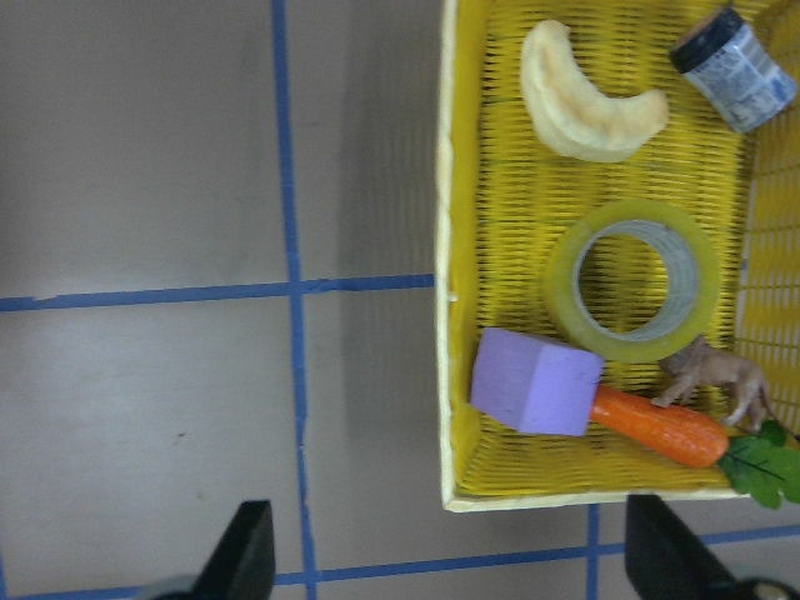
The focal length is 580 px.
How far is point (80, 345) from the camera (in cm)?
43.2
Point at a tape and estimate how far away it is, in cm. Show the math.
Pixel: (663, 225)
Edge pixels: (569, 339), (698, 226)
Size in pixels = sqrt((698 - 569)^2 + (339 - 226)^2) = 171 px
Physical size: about 11.3 cm
Depth = focal length * physical size / size in pixels = 580 * 11.3 / 171 = 38.3 cm
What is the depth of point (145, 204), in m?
0.42
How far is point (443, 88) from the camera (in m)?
0.36
